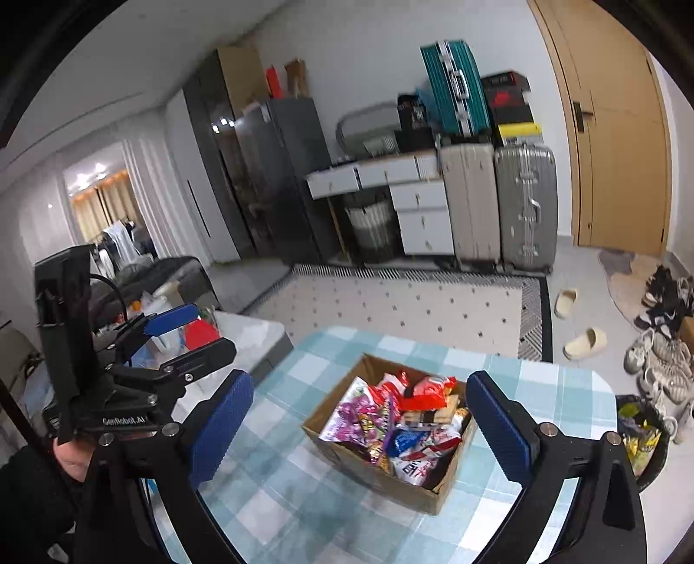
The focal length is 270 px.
Question: Distance of point (416, 187) from the lens?
Answer: Around 1.59m

Question: What's the distance from my viewpoint to point (245, 167)?
Answer: Around 2.24m

Question: Which is the more distant of point (483, 266) and point (386, 500)?
Answer: Point (483, 266)

Question: How far off is point (386, 500) from point (483, 266)?
Answer: Around 1.66m

Question: Measure how far point (313, 270) and point (363, 224) are from each other.
Answer: Around 0.64m

Question: Could you figure out which of point (313, 270) and point (363, 224) is farther away?
Answer: Point (313, 270)

Question: the depth at point (164, 243)?
Answer: Around 2.87m

